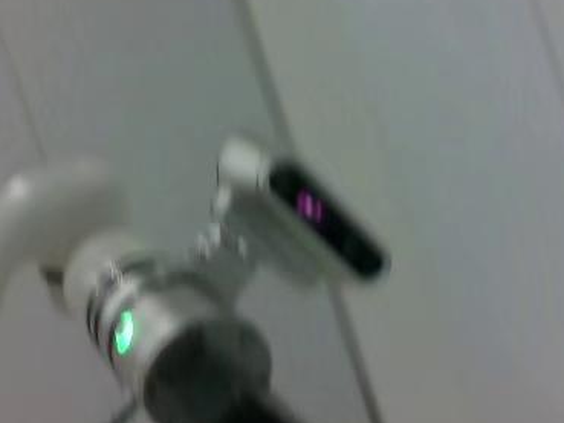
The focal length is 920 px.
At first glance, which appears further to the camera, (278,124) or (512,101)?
(278,124)

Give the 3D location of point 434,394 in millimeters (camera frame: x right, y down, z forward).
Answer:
(186, 223, 1127)

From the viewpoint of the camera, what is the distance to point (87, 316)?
41.9 cm

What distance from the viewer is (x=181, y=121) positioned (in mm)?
1437

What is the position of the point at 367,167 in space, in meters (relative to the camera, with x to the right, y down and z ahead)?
(0.103, -0.054, 1.113)

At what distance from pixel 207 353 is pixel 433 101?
59.5cm

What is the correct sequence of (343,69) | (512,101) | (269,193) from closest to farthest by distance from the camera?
(269,193) → (512,101) → (343,69)

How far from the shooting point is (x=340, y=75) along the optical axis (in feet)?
3.65

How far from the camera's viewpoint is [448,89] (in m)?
0.86

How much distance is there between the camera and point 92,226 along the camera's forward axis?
464mm

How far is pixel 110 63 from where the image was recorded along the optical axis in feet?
4.68

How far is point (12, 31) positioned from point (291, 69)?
0.44m

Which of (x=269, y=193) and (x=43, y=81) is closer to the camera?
(x=269, y=193)

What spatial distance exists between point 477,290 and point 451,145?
0.15 m

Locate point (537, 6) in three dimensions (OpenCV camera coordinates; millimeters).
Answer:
(189, -152, 683)

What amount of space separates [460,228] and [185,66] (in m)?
0.66

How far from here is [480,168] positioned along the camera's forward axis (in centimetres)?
84.3

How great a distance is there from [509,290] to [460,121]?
165 mm

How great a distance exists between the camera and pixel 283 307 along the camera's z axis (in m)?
1.41

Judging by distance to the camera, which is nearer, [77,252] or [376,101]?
[77,252]

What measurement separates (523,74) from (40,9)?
2.970 ft

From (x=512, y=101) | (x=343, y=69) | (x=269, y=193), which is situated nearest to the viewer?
(x=269, y=193)

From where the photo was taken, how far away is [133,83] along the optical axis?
142.9cm
